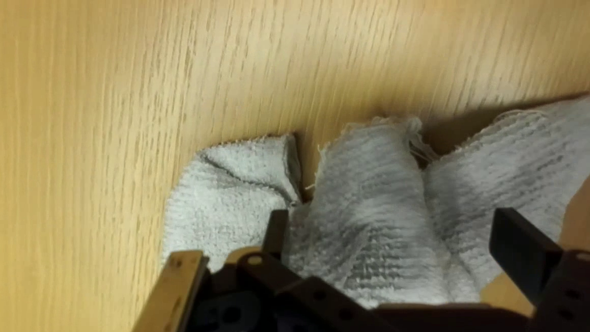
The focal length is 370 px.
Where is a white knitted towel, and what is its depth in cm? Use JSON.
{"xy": [390, 229], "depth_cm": 17.7}
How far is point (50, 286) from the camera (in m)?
0.267
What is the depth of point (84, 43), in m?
0.225
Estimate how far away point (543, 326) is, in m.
0.079
